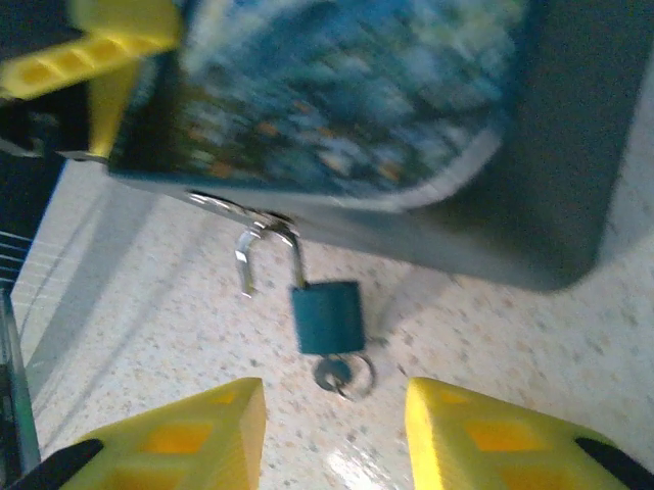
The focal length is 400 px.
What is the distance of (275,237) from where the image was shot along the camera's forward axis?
0.20 meters

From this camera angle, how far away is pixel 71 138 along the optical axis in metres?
0.20

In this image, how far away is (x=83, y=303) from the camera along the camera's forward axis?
1.185 ft

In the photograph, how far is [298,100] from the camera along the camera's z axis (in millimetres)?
83

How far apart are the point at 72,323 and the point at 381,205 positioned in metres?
0.40

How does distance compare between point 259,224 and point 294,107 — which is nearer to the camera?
point 294,107

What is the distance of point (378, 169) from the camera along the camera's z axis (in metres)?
0.06

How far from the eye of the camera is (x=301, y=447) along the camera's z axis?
5.94 inches

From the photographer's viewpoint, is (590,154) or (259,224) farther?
(259,224)

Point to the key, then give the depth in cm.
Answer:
[342,377], 14.7 cm

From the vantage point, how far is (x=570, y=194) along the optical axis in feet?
0.26

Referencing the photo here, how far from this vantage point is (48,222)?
1.830 feet

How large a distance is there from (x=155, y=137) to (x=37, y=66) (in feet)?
0.14

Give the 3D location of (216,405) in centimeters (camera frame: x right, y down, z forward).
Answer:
(-2.2, 3.0, 7.6)

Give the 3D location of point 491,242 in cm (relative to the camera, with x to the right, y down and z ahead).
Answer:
(3.1, -0.1, 7.5)

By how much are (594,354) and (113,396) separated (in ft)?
0.92

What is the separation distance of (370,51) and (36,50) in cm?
11.1

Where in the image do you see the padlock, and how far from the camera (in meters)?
(327, 316), 0.133 meters

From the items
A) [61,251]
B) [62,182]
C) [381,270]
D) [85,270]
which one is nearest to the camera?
[381,270]
